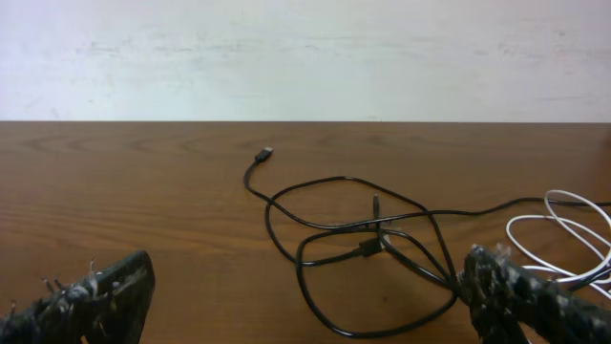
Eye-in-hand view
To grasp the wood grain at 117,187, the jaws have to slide left.
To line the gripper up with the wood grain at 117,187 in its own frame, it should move 260 millimetres left and 129 millimetres down.
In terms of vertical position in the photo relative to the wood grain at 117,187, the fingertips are further down.
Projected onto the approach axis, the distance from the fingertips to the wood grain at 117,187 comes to 308 millimetres.
